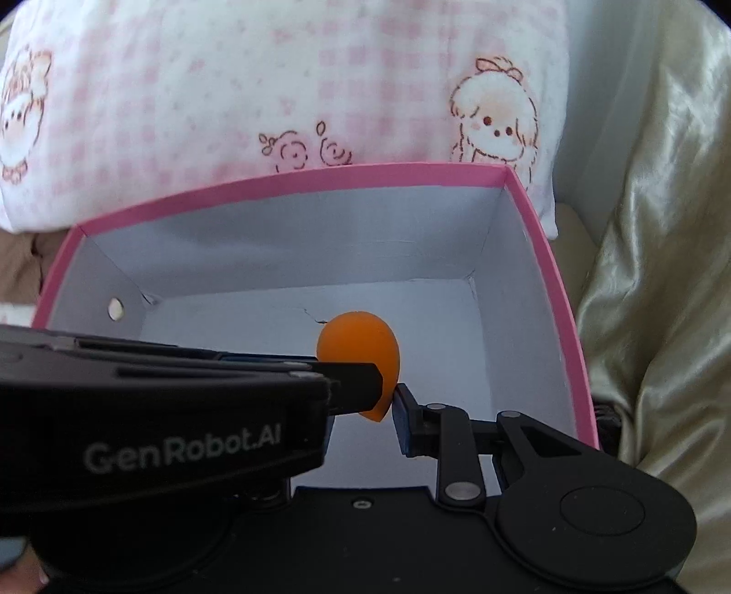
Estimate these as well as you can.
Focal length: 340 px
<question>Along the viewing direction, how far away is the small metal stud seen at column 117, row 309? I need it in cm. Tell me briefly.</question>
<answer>I'd say 22.1 centimeters.</answer>
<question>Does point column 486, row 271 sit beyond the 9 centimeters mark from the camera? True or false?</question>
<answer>True.</answer>
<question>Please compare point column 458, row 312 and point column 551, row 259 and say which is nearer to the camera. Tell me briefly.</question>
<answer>Point column 551, row 259, I think.</answer>
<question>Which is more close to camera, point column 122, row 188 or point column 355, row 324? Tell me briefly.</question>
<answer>It's point column 355, row 324.</answer>
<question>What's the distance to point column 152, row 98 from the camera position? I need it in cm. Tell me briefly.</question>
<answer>20.4 centimeters or so.</answer>
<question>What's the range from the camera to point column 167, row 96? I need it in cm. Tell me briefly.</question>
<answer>It's roughly 20.8 centimeters from the lens.</answer>
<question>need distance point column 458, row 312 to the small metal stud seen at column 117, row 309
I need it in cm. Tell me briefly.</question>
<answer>About 26.5 centimeters.</answer>
